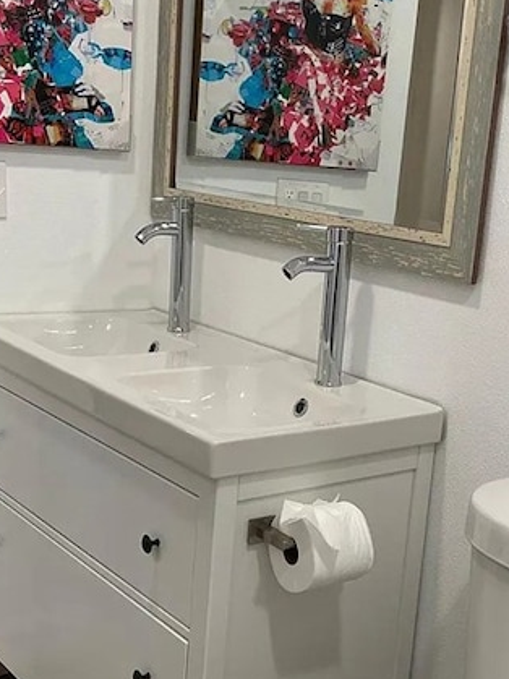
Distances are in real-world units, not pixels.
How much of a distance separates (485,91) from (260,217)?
2.01 ft

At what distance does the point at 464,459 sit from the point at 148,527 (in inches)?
20.8

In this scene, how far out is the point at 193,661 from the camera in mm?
1572

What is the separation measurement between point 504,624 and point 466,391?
45 cm

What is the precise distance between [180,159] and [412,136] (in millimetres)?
693

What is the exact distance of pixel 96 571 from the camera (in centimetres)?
183

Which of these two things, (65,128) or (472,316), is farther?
(65,128)

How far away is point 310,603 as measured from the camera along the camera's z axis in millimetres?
1653

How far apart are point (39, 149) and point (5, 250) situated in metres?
0.22

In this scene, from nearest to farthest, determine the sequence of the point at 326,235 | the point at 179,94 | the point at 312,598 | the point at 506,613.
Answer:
the point at 506,613, the point at 312,598, the point at 326,235, the point at 179,94

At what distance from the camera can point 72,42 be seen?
7.42 feet

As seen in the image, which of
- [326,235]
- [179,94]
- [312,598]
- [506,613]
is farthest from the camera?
[179,94]

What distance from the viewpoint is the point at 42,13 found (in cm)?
220

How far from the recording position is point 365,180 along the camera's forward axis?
6.26 ft

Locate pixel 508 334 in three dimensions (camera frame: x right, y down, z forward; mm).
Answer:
(399, -8, 1652)

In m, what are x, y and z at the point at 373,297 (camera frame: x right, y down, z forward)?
(0.21, -0.07, 1.89)

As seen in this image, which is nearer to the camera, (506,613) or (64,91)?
(506,613)

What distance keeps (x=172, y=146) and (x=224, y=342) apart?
48 cm

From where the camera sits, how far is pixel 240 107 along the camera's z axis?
219cm

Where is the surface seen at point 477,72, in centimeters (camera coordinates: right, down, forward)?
(35, -42, 166)

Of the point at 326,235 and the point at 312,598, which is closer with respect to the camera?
the point at 312,598

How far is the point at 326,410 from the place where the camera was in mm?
1745

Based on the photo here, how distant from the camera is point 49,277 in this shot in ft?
7.68
